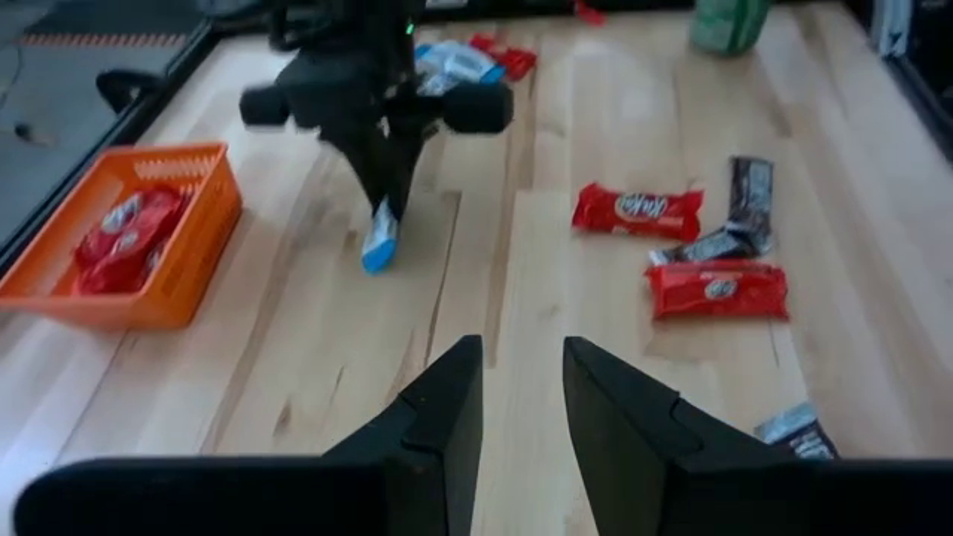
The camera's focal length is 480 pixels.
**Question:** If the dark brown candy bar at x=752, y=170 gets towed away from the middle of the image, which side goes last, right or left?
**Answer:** left

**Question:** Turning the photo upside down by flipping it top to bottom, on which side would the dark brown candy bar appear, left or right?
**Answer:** right

